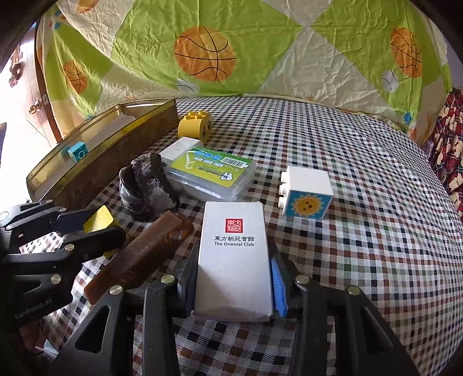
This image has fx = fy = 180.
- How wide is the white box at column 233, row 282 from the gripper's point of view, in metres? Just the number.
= 0.040
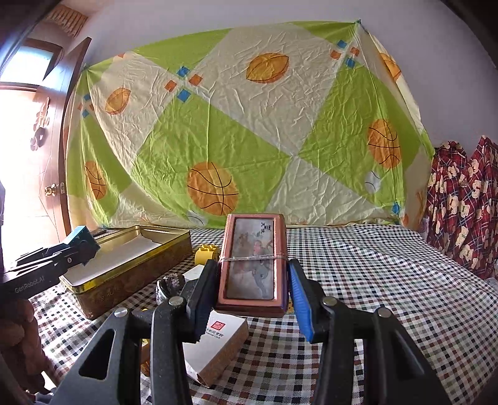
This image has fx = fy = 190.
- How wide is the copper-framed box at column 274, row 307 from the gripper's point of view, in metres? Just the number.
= 0.039
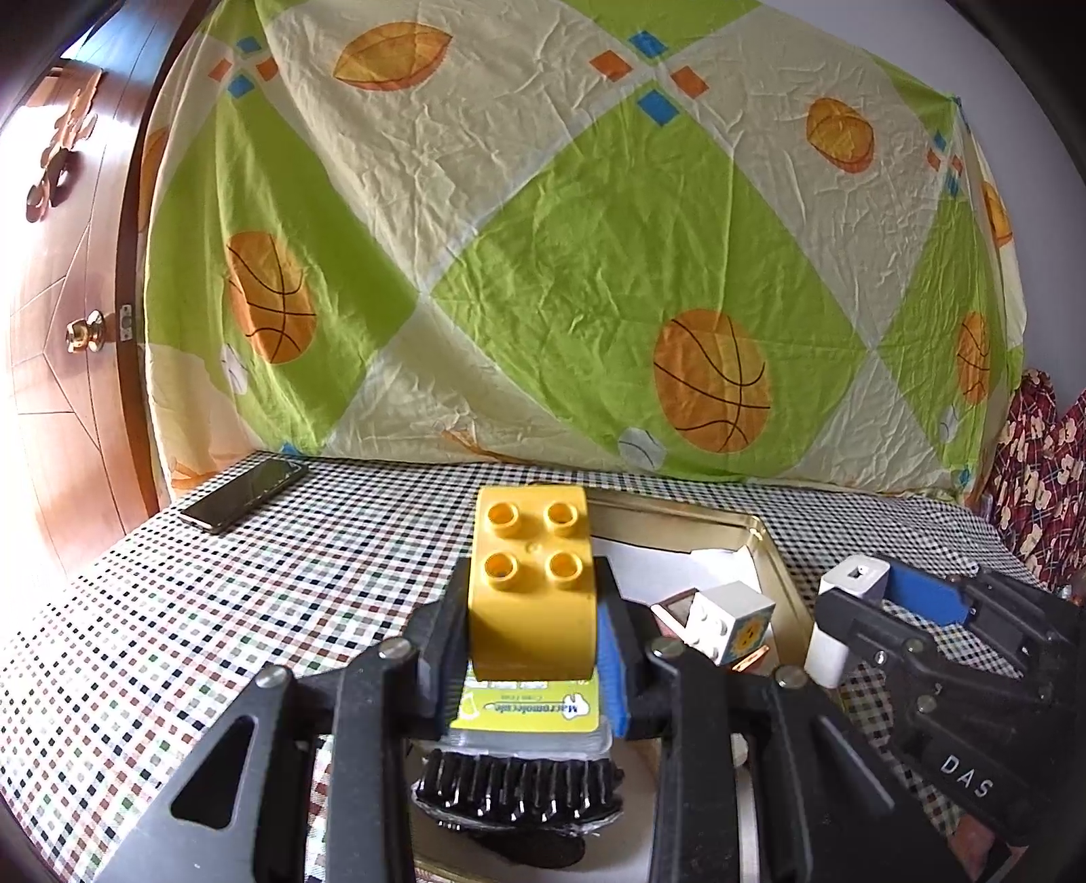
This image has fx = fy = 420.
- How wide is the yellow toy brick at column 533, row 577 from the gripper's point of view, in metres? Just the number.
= 0.031
